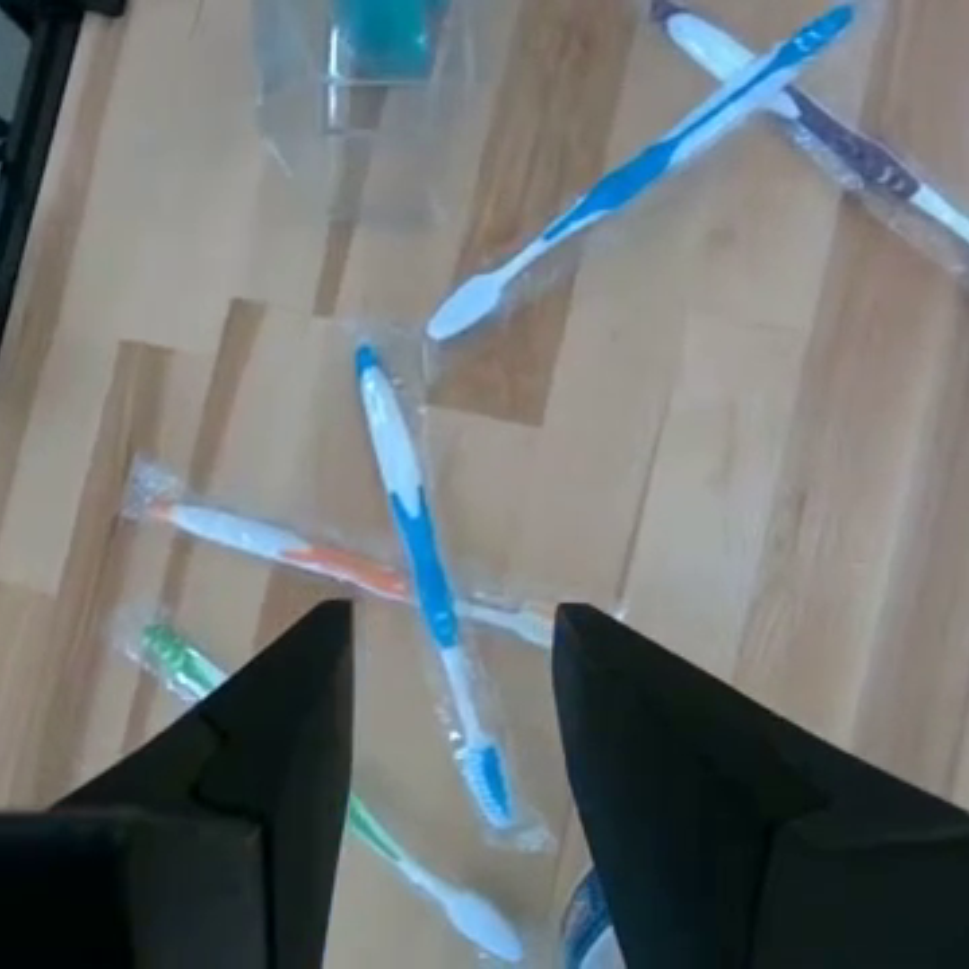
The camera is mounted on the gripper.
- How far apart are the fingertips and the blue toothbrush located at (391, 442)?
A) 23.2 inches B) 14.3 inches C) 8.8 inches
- C)
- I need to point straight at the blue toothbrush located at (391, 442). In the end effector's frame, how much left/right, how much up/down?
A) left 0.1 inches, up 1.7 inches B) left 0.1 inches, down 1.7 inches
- B)
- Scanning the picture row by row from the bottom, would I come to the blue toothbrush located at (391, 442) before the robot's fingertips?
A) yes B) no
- B)
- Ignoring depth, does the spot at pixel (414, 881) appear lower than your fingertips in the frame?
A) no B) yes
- B)
